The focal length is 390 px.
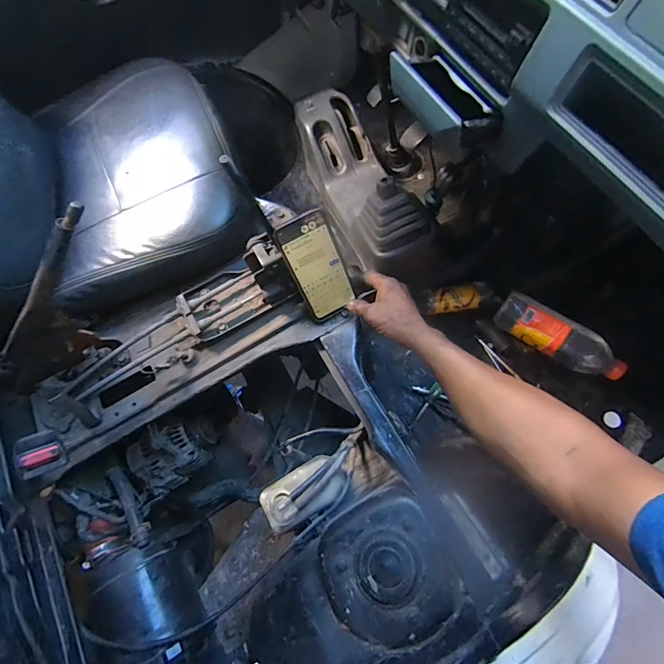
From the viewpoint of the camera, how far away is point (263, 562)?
0.722 m

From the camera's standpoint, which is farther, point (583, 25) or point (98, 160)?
point (98, 160)

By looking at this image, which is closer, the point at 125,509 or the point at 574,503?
the point at 574,503

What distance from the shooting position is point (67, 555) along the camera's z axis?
24.78 inches

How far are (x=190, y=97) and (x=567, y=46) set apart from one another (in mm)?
611

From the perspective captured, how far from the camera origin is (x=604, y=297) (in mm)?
679

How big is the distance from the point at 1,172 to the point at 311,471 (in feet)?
2.120

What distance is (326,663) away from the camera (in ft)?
1.624

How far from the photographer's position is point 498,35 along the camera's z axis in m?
0.362

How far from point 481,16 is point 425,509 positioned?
0.563 m

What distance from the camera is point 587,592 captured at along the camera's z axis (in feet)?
1.712

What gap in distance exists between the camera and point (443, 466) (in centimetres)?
74.7

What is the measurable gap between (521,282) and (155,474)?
2.609 ft

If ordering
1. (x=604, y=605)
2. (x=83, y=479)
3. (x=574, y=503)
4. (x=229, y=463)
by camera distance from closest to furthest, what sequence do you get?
(x=574, y=503) < (x=604, y=605) < (x=83, y=479) < (x=229, y=463)

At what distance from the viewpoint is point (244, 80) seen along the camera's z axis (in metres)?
0.902

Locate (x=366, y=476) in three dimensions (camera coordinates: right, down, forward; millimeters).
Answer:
(64, 269, 731)

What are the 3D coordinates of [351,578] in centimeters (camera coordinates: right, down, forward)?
(2.5, 32.1, 51.1)

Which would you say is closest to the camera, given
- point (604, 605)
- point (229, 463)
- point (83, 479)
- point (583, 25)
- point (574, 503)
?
point (583, 25)

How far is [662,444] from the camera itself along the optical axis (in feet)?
2.375

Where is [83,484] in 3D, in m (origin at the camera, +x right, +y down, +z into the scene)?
(-0.396, 0.242, 0.626)

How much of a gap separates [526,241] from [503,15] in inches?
18.07

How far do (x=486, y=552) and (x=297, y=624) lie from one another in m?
0.274

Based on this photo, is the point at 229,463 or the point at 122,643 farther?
the point at 229,463
